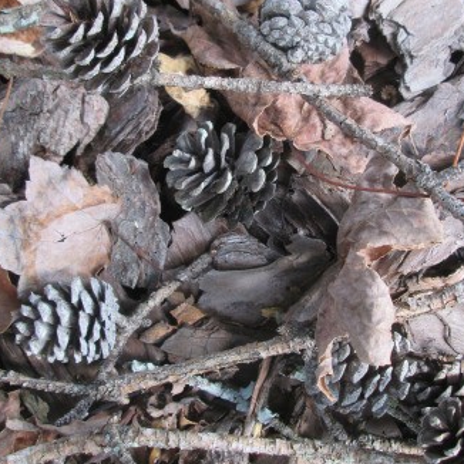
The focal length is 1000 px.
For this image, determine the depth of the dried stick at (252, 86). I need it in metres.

0.394 m

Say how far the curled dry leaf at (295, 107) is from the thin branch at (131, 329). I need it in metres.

0.113 m

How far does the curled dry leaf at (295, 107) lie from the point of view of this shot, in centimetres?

41.3 cm

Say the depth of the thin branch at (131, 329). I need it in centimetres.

40.7 cm

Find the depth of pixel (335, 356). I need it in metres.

0.396 m

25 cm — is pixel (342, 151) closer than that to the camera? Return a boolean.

false

